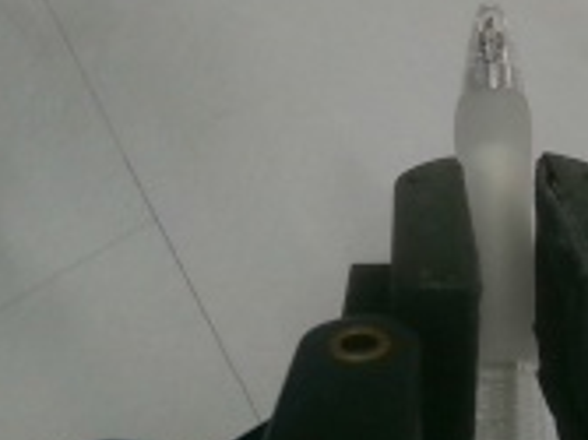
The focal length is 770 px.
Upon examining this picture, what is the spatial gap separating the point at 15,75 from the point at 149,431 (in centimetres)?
12.6

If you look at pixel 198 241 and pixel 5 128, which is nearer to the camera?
pixel 198 241

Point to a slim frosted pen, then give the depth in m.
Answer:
(498, 195), 0.093 m

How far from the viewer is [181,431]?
17.3 cm

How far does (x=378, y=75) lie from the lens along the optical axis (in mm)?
208

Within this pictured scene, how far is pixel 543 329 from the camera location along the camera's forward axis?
86 millimetres

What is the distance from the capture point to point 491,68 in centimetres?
10.0

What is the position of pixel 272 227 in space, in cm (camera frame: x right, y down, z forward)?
(-0.4, 0.2, 19.2)

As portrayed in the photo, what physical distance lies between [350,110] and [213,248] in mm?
51

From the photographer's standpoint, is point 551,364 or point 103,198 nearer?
point 551,364

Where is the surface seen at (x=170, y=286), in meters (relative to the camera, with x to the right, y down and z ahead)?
(-0.028, 0.016, 0.192)

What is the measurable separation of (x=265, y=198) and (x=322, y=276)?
0.028 metres

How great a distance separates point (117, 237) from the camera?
20.4 cm

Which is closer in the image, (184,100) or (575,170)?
(575,170)

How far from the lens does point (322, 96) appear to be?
0.210 metres

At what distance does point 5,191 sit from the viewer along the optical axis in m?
0.222

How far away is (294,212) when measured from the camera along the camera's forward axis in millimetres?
193
